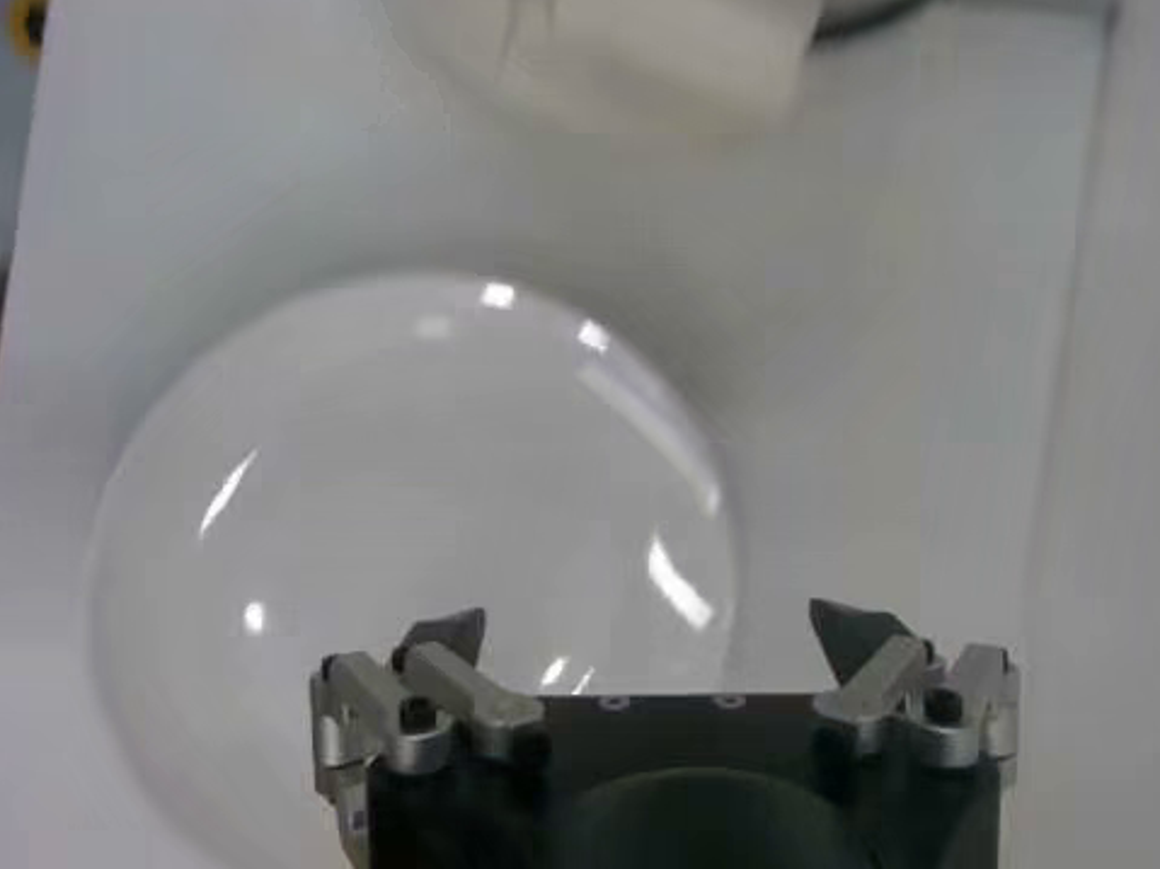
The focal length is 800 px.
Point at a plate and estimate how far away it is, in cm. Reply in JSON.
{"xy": [420, 514], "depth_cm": 40.9}
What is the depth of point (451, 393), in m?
0.41
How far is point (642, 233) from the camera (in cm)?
44.1
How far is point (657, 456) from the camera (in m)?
0.43
